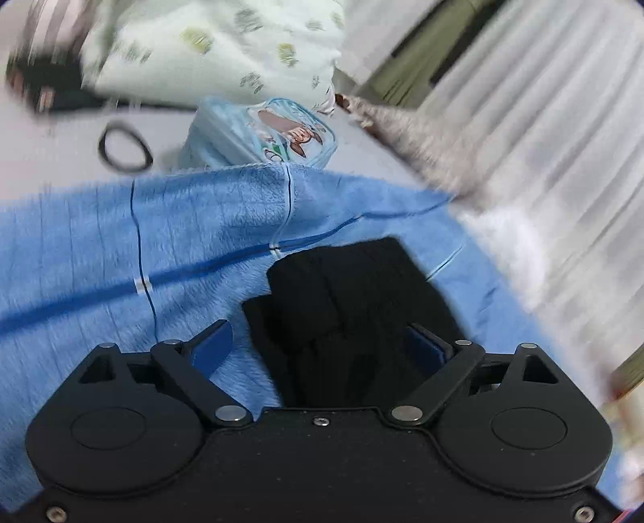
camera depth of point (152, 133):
0.229 m
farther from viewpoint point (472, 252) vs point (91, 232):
point (472, 252)
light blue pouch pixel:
(265, 136)
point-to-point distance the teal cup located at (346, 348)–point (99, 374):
no teal cup visible
